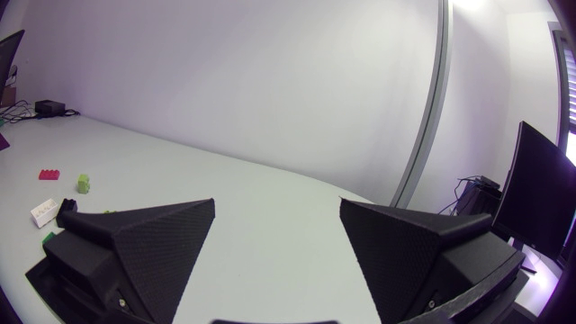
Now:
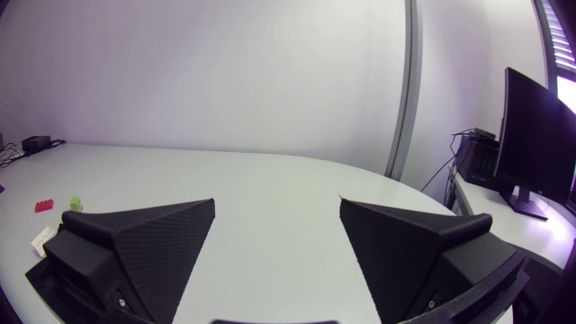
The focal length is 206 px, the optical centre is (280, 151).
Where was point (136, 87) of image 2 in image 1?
[160, 76]
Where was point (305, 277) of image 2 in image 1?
[303, 295]
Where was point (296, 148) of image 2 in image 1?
[307, 166]
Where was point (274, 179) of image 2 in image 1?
[283, 194]
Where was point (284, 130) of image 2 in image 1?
[300, 147]
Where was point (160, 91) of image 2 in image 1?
[184, 85]
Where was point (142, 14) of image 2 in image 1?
[180, 5]
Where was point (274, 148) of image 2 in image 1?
[286, 163]
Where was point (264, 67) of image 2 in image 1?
[291, 82]
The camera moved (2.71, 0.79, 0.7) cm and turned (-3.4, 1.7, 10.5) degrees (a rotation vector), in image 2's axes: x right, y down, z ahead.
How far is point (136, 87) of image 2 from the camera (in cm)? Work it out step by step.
Same point in image 1: (160, 76)
Lens distortion: too large to triangulate
Depth ≈ 64.9 cm
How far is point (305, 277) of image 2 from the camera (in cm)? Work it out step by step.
Same point in image 1: (303, 295)
Lens distortion: too large to triangulate
Depth ≈ 25.6 cm
